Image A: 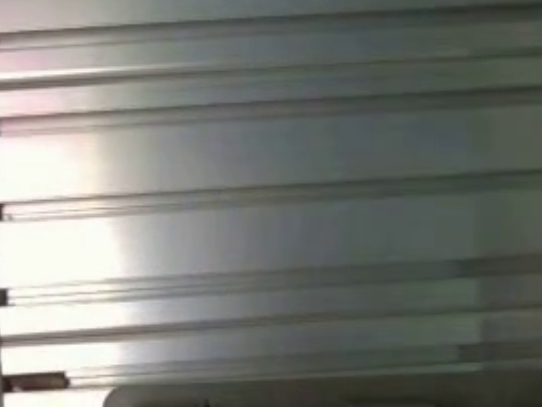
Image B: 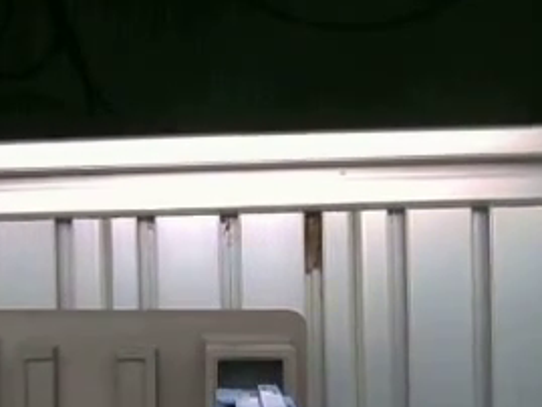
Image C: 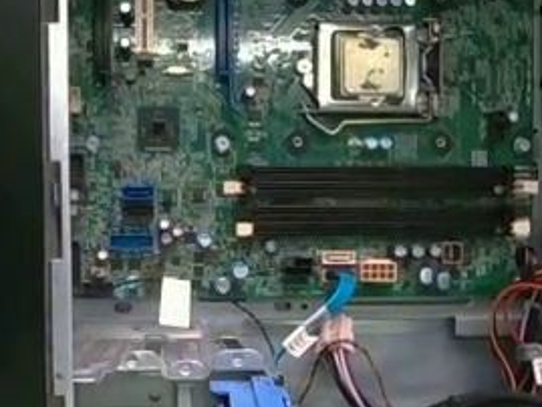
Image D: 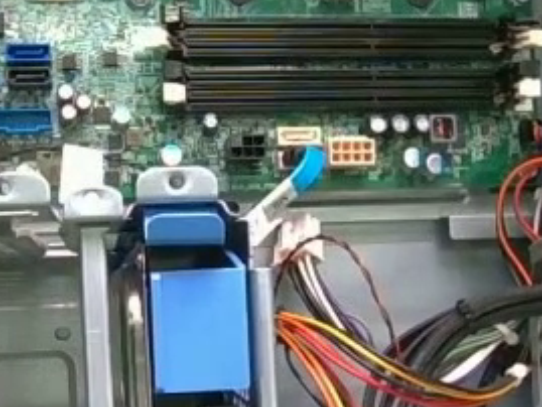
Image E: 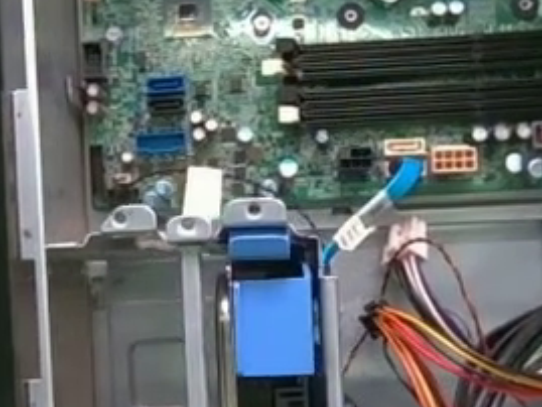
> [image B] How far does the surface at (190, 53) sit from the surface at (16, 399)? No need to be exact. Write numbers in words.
ninety-one centimetres
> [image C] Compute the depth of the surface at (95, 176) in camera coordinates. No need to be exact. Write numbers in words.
forty-one centimetres
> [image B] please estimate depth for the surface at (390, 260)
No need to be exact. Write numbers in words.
thirty-eight centimetres
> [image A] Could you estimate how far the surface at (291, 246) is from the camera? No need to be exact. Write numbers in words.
thirty-seven centimetres
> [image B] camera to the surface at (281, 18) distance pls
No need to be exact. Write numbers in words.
one hundred twenty-two centimetres
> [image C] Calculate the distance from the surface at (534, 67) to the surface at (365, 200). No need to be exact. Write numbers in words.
twelve centimetres
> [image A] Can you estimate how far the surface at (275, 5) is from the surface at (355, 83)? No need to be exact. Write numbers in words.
five centimetres
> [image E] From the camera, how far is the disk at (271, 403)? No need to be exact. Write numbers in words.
twenty-two centimetres
